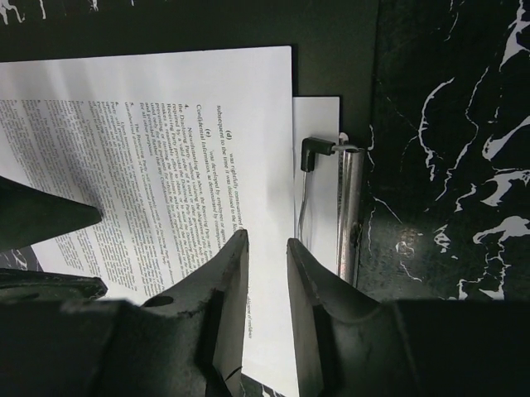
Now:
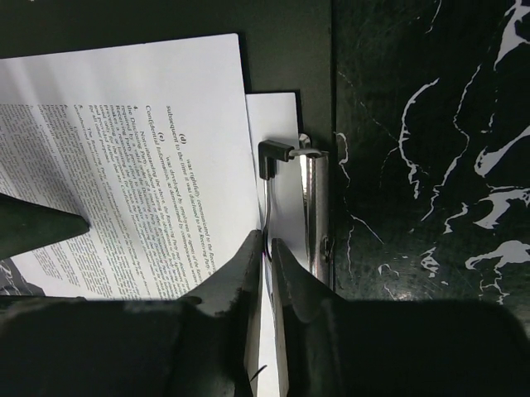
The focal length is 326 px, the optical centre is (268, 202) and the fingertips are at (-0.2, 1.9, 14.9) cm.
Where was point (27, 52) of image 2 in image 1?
[79, 54]
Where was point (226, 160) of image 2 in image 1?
[268, 155]
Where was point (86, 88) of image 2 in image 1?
[141, 88]
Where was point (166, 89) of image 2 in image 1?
[217, 91]
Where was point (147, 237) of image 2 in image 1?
[180, 227]
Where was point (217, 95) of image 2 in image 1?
[266, 98]
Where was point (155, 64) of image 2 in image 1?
[210, 69]
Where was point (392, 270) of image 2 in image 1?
[408, 247]
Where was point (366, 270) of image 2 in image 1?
[384, 247]
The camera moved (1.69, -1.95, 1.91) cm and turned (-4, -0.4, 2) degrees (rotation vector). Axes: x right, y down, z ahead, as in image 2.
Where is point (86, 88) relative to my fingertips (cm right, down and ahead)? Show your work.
Same point in image 1: (141, 88)
Lens distortion: small
Without the rotation = (141, 88) rotated by (4, 0.4, -2) degrees = (136, 67)
Disparity in x = 136 - 86 = 50 px
Pixels from centre = 136 - 268 = -132 px
Depth = (focal length * move right - pixels from centre * move ahead) / disparity = (326 * 1.69 - (-132) * 1.91) / 50 = (550.94 - (-252.12)) / 50 = 803.06 / 50 = 16.1 cm
Right of the camera = (x - centre x) * depth / focal length = (86 - 268) * 16.1 / 326 = -9.0 cm
Down from the camera = (y - centre y) * depth / focal length = (88 - 202) * 16.1 / 326 = -5.6 cm
Offset = (right, down, depth) - fingertips = (-9.0, -5.6, 16.1) - (-0.2, 1.9, 14.9) = (-8.8, -7.5, 1.2) cm
Is that point where the fingertips would close? no
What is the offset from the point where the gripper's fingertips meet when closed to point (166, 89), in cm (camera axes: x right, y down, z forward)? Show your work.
Same point in image 1: (217, 91)
Lens distortion: small
Without the rotation = (217, 91) rotated by (4, 0.4, -2) degrees = (214, 67)
Disparity in x = 214 - 166 = 48 px
Pixels from centre = 214 - 268 = -54 px
Depth = (focal length * move right - pixels from centre * move ahead) / disparity = (326 * 1.69 - (-54) * 1.91) / 48 = (550.94 - (-103.14)) / 48 = 654.08 / 48 = 13.6 cm
Right of the camera = (x - centre x) * depth / focal length = (166 - 268) * 13.6 / 326 = -4.3 cm
Down from the camera = (y - centre y) * depth / focal length = (89 - 202) * 13.6 / 326 = -4.7 cm
Offset = (right, down, depth) - fingertips = (-4.3, -4.7, 13.6) - (-0.2, 1.9, 14.9) = (-4.1, -6.6, -1.3) cm
Is that point where the fingertips would close? no
